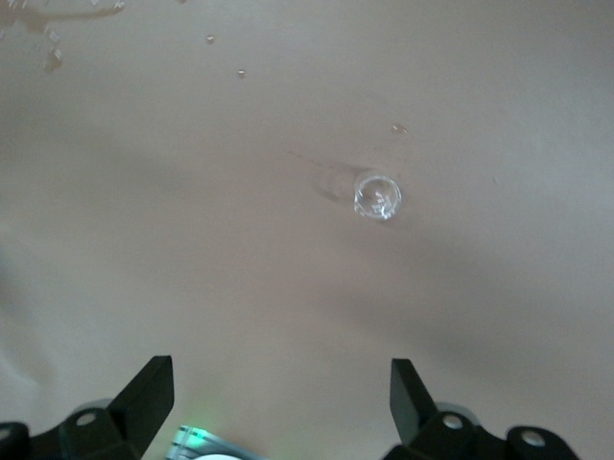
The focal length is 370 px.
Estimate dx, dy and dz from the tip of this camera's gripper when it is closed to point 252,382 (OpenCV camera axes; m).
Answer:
(-0.076, 0.172, 0.402)

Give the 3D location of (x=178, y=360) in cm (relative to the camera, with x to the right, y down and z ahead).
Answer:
(-20.0, 19.8, 56.7)

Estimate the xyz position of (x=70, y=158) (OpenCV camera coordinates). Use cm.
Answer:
(-31.4, -9.6, 48.2)

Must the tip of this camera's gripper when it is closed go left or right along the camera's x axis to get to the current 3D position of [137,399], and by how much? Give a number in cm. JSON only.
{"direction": "left", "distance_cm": 4.4}

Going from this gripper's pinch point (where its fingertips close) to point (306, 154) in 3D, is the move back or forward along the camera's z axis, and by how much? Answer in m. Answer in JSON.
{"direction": "forward", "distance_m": 0.286}

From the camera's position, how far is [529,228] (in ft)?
1.478

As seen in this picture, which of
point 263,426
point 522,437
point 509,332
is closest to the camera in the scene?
point 522,437

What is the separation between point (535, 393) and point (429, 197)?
33.1 centimetres

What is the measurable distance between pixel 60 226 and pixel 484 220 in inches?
22.27

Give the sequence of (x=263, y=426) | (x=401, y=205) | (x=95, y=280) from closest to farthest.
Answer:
1. (x=401, y=205)
2. (x=95, y=280)
3. (x=263, y=426)

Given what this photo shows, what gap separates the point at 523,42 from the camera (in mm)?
390

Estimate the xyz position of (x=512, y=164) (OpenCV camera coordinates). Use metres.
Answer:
(0.236, -0.078, 0.429)

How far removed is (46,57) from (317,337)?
49.7cm

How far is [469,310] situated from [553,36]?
33.1cm

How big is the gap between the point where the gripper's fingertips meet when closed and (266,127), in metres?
0.338

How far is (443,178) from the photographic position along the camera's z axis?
1.449 feet

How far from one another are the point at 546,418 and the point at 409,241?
13.57 inches

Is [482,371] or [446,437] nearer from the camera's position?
[446,437]

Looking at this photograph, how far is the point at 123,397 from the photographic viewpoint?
118 millimetres

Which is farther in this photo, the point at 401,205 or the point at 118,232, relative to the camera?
the point at 118,232

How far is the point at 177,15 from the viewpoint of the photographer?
0.416 meters

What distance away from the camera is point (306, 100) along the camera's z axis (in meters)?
0.430

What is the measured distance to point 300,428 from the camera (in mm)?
585

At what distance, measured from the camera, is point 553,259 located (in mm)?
460

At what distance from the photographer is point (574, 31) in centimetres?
38.2

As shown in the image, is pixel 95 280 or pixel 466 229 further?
pixel 95 280

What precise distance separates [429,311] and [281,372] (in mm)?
234
